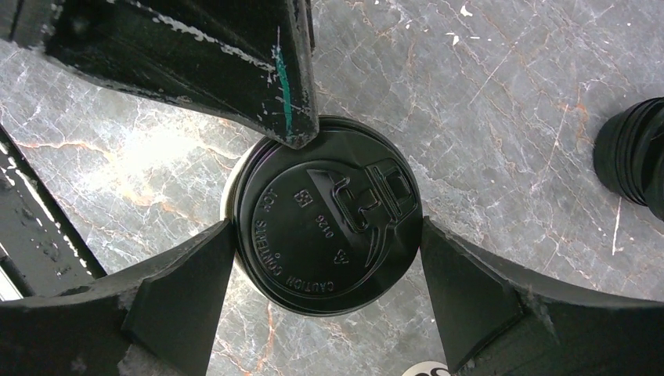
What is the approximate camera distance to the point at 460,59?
281 mm

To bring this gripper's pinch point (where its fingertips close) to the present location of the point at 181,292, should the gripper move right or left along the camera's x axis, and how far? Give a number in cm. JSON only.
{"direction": "left", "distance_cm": 4.1}

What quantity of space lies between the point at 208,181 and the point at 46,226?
4.71 inches

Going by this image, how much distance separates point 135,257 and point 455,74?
0.960 ft

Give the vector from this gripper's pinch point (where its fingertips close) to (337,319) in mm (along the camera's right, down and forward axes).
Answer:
(7, 89, 126)

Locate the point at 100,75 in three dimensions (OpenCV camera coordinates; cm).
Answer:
(-5.6, -2.8, 8.2)

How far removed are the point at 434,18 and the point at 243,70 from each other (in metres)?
0.237

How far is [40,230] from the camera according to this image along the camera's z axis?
0.244 m

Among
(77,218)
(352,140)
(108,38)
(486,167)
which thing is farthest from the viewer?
(486,167)

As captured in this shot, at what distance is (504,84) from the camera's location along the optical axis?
0.287 m

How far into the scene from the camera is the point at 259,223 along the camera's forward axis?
140 mm

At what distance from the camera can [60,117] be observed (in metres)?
0.243

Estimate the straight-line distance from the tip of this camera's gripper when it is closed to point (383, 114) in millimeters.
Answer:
153

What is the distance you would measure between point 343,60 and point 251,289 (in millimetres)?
195

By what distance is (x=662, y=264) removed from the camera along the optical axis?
0.315m

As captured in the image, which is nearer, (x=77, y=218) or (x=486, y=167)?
(x=77, y=218)

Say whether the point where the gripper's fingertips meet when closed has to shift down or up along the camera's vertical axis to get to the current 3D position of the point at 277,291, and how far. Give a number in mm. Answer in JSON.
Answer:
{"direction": "down", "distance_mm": 26}

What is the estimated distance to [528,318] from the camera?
0.225 ft

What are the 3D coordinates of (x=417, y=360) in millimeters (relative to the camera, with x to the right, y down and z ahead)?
(74, 146, 286)

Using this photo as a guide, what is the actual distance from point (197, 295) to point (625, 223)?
372 mm

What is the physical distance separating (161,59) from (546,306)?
106mm

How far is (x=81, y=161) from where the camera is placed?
246mm

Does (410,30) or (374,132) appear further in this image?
(410,30)

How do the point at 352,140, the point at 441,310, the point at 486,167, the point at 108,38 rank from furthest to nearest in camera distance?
1. the point at 486,167
2. the point at 352,140
3. the point at 441,310
4. the point at 108,38

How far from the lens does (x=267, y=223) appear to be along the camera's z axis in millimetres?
141

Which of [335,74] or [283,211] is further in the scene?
[335,74]

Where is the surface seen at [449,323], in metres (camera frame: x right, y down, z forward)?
(0.041, 0.046, 0.115)
